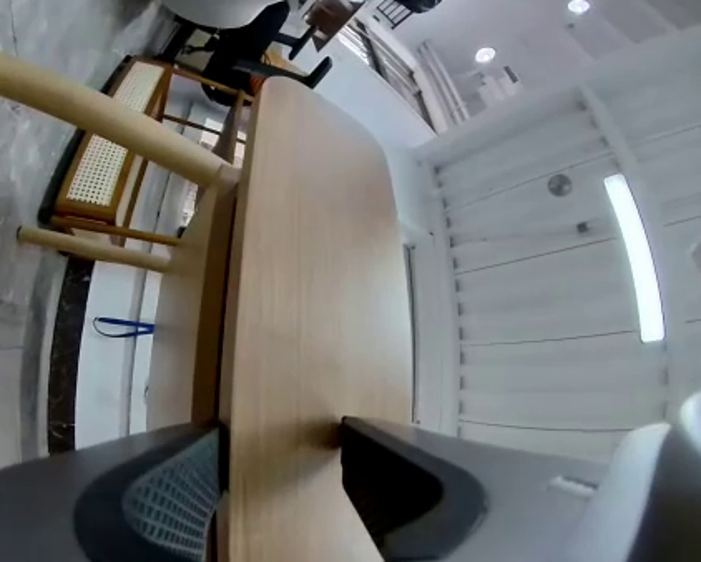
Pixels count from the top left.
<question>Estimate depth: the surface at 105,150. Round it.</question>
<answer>About 42 centimetres from the camera.</answer>
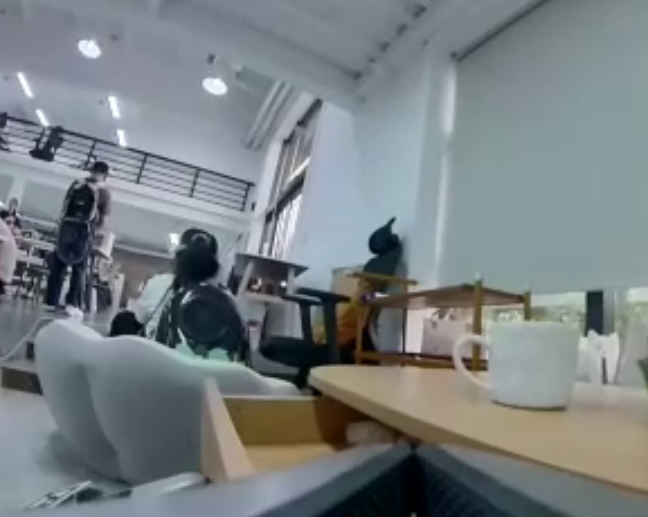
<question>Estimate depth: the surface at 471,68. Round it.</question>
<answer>About 210 centimetres from the camera.</answer>
